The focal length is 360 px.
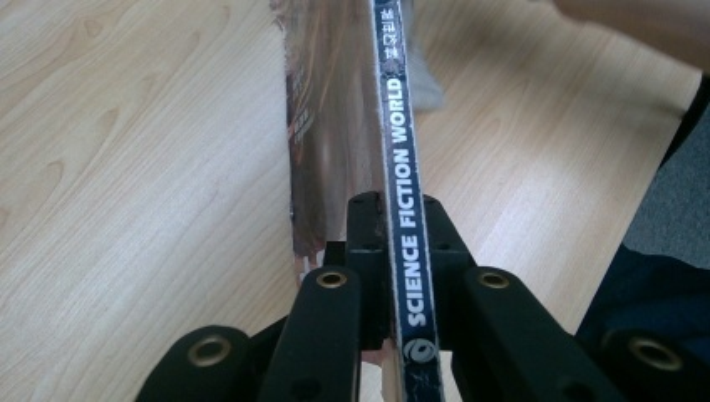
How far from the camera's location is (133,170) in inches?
9.81

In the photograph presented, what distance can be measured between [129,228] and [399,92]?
0.762 ft

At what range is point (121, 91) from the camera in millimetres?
261

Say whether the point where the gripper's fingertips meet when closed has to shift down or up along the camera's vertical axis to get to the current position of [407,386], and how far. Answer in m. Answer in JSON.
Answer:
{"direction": "down", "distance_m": 0.025}

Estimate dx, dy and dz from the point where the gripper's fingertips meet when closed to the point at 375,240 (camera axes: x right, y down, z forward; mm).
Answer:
(-5, 2, -30)

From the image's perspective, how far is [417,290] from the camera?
69 mm

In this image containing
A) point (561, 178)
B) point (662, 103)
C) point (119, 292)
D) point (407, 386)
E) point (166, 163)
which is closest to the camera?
point (407, 386)

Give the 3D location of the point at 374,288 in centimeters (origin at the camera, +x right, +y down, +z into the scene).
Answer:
(0.4, 1.9, 8.0)

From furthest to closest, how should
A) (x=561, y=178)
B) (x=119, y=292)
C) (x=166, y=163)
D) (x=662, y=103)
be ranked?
(x=662, y=103) → (x=561, y=178) → (x=166, y=163) → (x=119, y=292)

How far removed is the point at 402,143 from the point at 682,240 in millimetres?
1336

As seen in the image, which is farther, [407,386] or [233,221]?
[233,221]

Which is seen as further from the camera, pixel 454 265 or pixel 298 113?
pixel 298 113

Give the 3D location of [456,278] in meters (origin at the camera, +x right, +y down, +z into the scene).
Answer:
(0.021, 0.016, 0.077)

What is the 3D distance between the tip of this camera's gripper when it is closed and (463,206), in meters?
0.177

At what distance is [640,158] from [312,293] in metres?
0.350

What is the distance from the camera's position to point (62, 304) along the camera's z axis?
0.225m

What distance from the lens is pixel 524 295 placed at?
67 millimetres

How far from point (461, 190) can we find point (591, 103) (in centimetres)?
15.0

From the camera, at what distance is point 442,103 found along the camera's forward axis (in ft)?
0.964

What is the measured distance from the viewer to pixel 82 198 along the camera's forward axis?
0.241 m

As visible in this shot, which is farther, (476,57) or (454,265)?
(476,57)

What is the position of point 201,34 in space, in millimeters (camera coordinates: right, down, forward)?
(-118, -129, 279)

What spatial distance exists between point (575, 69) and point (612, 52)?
45 mm

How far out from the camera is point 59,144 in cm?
24.6

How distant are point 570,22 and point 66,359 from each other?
0.468m

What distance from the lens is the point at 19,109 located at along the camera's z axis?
0.248 metres

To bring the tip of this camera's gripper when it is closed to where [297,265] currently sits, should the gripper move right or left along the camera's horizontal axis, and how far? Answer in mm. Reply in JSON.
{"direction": "left", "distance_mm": 49}
